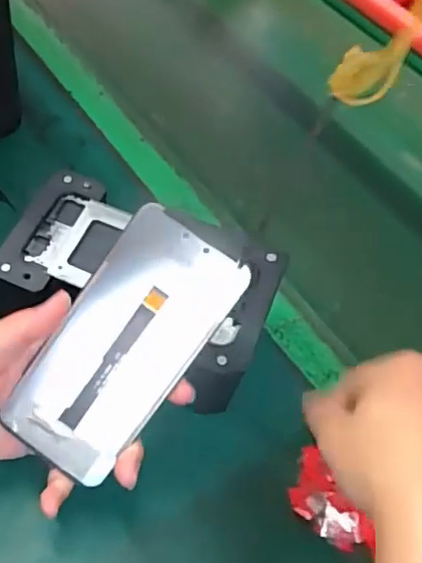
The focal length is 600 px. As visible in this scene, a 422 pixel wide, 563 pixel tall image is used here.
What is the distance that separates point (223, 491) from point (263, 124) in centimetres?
40.7

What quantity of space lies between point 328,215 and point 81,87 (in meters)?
0.295

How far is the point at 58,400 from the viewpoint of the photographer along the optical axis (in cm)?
33.4

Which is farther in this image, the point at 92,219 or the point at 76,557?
the point at 92,219

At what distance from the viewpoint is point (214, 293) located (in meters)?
0.339

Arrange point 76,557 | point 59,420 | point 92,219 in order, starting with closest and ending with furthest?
1. point 59,420
2. point 76,557
3. point 92,219

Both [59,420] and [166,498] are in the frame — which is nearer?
[59,420]

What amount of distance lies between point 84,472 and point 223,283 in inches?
5.26

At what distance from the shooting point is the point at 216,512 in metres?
0.414

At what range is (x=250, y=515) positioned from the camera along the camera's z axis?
0.414 meters

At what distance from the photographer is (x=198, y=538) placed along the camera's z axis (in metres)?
0.404

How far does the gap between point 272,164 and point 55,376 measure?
41.1cm

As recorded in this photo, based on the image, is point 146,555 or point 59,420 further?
point 146,555

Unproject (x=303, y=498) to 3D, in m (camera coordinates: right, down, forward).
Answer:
(0.058, 0.147, 0.419)

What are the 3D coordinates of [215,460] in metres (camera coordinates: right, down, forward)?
(-0.001, 0.128, 0.433)

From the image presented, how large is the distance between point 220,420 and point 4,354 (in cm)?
19.2

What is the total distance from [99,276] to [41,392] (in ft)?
0.249

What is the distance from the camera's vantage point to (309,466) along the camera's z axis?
433 mm

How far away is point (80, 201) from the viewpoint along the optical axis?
1.458ft

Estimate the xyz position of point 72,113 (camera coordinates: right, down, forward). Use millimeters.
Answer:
(-146, -173, 603)

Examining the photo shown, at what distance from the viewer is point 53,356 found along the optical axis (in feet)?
1.101

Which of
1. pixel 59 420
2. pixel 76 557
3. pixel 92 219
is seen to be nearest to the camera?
pixel 59 420

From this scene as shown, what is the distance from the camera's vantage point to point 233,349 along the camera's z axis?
39.9 centimetres
